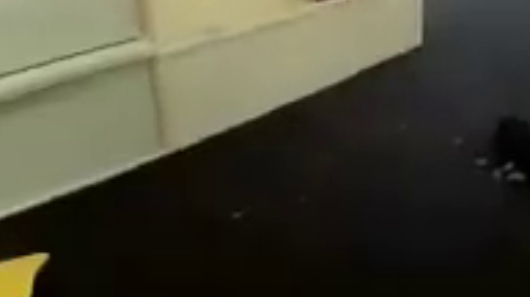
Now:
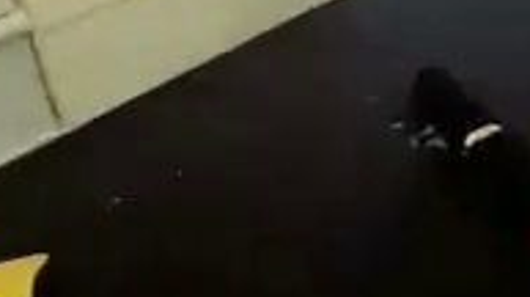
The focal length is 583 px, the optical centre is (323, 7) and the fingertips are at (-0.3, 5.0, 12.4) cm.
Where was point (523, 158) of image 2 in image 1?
out of view
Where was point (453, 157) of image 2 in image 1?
out of view
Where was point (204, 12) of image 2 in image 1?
[297, 57]
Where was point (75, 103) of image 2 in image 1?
[179, 128]
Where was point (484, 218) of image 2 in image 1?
[528, 236]
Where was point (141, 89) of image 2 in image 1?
[233, 122]
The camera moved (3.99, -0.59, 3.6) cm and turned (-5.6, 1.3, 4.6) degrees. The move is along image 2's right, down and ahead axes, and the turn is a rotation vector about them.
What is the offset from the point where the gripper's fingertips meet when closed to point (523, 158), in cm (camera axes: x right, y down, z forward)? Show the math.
In image 1: out of view, so can't triangulate
Depth ~ 17.2 cm
Right of the camera ~ 6.3 cm
Down from the camera ~ 4.7 cm
From the fingertips = (right, down, depth) - fingertips = (6.3, 4.7, 17.2) - (-0.3, 5.0, 12.4) = (6.6, -0.3, 4.8) cm
Between the fingers? no
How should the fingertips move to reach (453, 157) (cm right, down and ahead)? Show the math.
In image 1: out of view, so can't triangulate
Depth ~ 19.0 cm
Right of the camera ~ 4.4 cm
Down from the camera ~ 5.1 cm
From the fingertips = (right, down, depth) - fingertips = (4.4, 5.1, 19.0) - (-0.3, 5.0, 12.4) = (4.7, 0.1, 6.6) cm
Between the fingers? no
